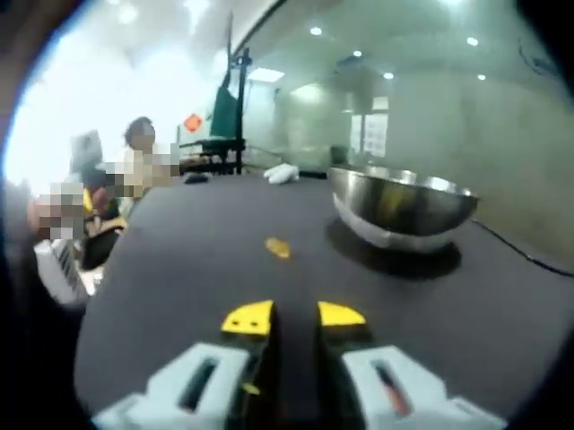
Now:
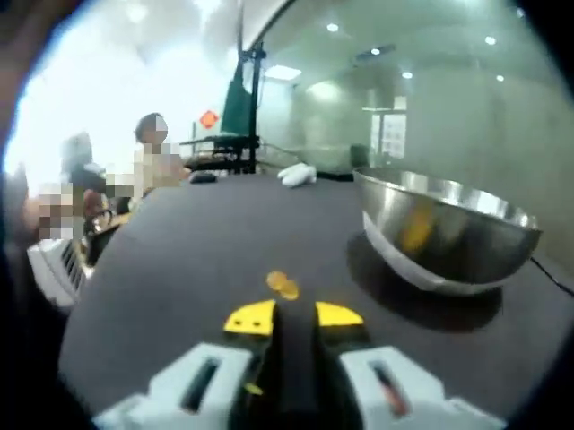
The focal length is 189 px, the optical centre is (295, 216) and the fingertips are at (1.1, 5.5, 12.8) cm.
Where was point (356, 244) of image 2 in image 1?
[334, 227]
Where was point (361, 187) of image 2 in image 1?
[331, 177]
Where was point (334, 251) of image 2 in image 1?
[317, 236]
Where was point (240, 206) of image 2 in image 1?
[234, 201]
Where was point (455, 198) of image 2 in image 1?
[410, 182]
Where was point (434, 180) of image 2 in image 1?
[393, 170]
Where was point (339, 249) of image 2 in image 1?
[320, 234]
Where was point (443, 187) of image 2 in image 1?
[401, 175]
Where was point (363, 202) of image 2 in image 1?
[332, 188]
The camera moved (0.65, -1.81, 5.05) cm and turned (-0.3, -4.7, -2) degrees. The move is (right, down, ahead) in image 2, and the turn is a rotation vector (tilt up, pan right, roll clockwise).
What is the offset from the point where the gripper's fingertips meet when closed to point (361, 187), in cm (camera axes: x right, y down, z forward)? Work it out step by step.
Same point in image 1: (331, 177)
Lens distortion: too large to triangulate
Depth by eye ~ 13.3 cm
Right of the camera ~ 4.9 cm
Down from the camera ~ -2.2 cm
From the fingertips = (right, down, depth) - fingertips = (4.9, -2.2, 13.3) - (1.1, 5.5, 12.8) = (3.8, -7.7, 0.5) cm
Would closing now pinch that exact spot? no
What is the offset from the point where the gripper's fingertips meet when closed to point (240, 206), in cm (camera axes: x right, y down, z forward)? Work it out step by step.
Same point in image 1: (234, 201)
Lens distortion: too large to triangulate
Depth by eye ~ 34.8 cm
Right of the camera ~ -10.3 cm
Down from the camera ~ -2.0 cm
From the fingertips = (right, down, depth) - fingertips = (-10.3, -2.0, 34.8) - (1.1, 5.5, 12.8) = (-11.4, -7.5, 22.0) cm
Would closing now pinch that exact spot? no
